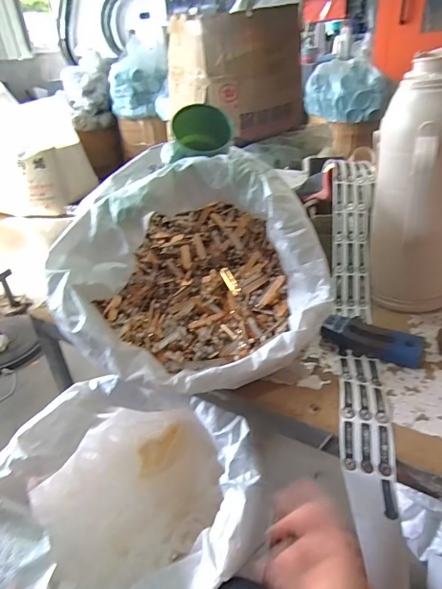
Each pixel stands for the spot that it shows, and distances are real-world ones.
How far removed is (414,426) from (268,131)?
1.747 metres

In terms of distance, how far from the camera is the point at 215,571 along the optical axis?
496 millimetres

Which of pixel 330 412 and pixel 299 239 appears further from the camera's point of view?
pixel 299 239

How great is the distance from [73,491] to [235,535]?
33.0cm

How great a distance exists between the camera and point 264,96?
1797mm

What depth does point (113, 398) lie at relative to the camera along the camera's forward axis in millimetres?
643

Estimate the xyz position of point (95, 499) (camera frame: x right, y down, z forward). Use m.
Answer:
(-0.204, 0.333, 0.633)

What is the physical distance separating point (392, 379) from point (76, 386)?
1.584 feet

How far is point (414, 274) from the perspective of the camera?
603mm

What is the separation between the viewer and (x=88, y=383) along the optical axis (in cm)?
65.1

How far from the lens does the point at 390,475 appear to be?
16.97 inches

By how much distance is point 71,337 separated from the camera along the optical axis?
526 millimetres

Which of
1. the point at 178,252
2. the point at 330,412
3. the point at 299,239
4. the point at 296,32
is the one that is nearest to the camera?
the point at 330,412

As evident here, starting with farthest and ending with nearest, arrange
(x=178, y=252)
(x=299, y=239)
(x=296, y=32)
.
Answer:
(x=296, y=32), (x=178, y=252), (x=299, y=239)

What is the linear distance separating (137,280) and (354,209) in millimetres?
411

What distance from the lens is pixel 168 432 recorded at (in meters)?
0.724

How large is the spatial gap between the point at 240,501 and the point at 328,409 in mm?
177

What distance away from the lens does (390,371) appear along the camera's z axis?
20.99 inches

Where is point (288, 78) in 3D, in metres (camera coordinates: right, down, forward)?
(0.328, -1.051, 1.890)

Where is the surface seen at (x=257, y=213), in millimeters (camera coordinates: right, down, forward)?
(53, -118, 567)

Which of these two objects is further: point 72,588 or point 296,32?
point 296,32

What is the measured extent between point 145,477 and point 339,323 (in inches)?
16.62
